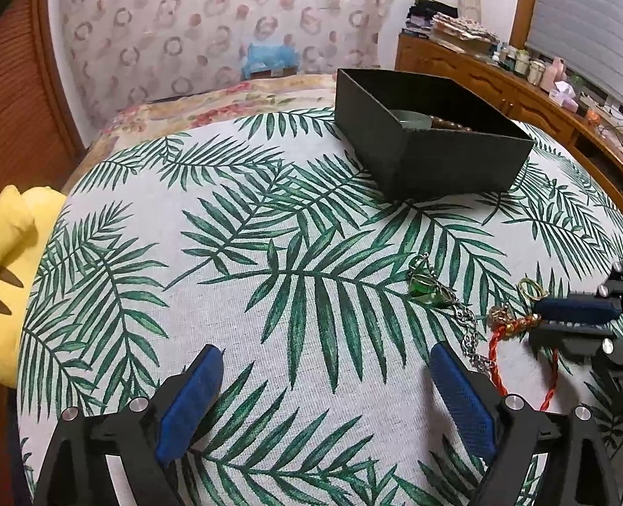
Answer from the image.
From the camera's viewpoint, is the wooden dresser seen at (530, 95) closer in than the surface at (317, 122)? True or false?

False.

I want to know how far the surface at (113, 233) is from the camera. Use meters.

That's 0.164 meters.

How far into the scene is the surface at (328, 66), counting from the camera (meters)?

Roughly 1.682 meters.

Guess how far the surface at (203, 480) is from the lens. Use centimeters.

8.1 centimeters or so.

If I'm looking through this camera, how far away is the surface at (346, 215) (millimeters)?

It's about 171 millimeters away.

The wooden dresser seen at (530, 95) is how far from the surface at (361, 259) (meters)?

About 1.418 meters.

